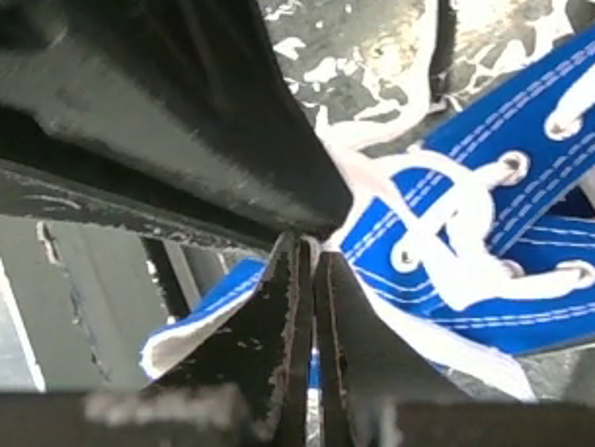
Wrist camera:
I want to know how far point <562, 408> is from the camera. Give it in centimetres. 3.5 centimetres.
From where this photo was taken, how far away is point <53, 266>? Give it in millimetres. 411 millimetres.
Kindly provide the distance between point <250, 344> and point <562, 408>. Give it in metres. 0.064 metres.
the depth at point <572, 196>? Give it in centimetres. 18.4 centimetres.
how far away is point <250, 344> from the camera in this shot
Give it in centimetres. 9.6 centimetres.
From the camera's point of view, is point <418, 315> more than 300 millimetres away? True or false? False.
